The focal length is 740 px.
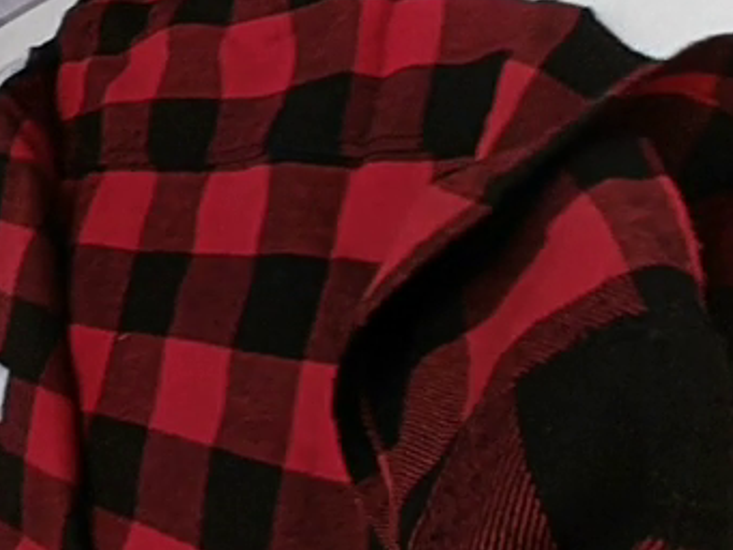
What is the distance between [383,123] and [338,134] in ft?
0.066

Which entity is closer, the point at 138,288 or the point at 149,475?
the point at 149,475

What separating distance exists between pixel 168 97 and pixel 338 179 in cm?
11.9

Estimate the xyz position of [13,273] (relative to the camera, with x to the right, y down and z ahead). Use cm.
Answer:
(-18.0, -0.1, 35.0)

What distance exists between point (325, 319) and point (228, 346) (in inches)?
1.86

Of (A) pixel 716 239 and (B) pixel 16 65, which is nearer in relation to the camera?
(A) pixel 716 239

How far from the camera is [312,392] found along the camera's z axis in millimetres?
262

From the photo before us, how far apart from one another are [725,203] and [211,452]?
0.204 meters

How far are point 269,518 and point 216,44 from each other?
21.9 centimetres

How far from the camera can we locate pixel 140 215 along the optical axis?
0.347 m

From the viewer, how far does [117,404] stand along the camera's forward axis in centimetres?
31.7

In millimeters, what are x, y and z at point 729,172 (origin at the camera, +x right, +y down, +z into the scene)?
(100, -29, 188)

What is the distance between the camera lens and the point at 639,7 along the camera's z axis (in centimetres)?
25.0

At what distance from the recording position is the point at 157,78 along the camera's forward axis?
0.357 meters

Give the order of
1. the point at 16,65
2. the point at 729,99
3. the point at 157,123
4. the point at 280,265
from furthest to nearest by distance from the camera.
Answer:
the point at 16,65
the point at 157,123
the point at 280,265
the point at 729,99

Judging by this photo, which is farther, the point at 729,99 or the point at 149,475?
the point at 149,475

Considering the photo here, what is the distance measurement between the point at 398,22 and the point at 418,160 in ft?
0.220

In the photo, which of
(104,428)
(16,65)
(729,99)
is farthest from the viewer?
(16,65)

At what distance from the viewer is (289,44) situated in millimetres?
321

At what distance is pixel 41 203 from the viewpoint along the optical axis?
366mm

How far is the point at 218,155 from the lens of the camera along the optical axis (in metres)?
0.330

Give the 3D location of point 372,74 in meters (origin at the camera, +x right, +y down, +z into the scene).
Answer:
(0.002, -0.081, 0.294)

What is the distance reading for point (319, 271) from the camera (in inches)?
10.93
